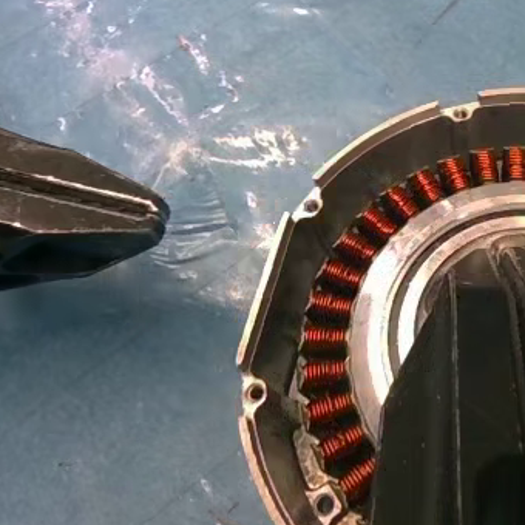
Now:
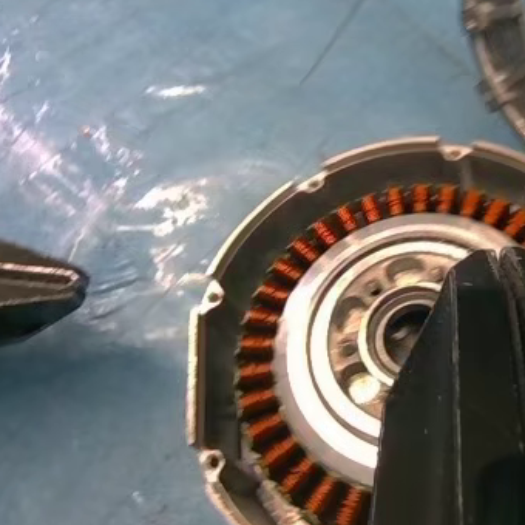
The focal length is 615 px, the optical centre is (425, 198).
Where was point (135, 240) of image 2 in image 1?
[228, 177]
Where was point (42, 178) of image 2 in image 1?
[130, 89]
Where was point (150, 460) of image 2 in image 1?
[222, 444]
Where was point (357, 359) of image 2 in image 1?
hidden
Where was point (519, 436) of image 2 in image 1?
on the gripper
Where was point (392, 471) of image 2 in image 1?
on the gripper
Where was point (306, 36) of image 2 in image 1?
out of view
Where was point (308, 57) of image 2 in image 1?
out of view
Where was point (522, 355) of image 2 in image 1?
on the gripper
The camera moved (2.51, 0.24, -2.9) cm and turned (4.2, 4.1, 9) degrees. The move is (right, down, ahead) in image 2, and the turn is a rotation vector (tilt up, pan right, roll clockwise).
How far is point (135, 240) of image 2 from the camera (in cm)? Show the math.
Same point in image 1: (228, 177)
Lens distortion: small
Without the rotation = (228, 177) rotated by (-4.2, -4.1, -9) degrees = (181, 257)
Parallax in x = 181 - 135 = 46 px
Pixels from centre = 181 - 425 = -244 px
Depth = (focal length * move right - pixels from centre * move ahead) / parallax = (615 * 2.51 - (-244) * (-2.9)) / 46 = (1543.65 - 707.6) / 46 = 836.05 / 46 = 18.2 cm
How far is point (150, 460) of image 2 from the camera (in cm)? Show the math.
Same point in image 1: (222, 444)
Lens distortion: small
Without the rotation = (222, 444) rotated by (-4.2, -4.1, -9) degrees = (212, 539)
Parallax in y = 539 - 460 = 79 px
Pixels from centre = 539 - 198 = 341 px
Depth = (focal length * move down - pixels from centre * move ahead) / parallax = (615 * 0.24 - 341 * (-2.9)) / 79 = (147.6 - (-988.9)) / 79 = 1136.5 / 79 = 14.4 cm
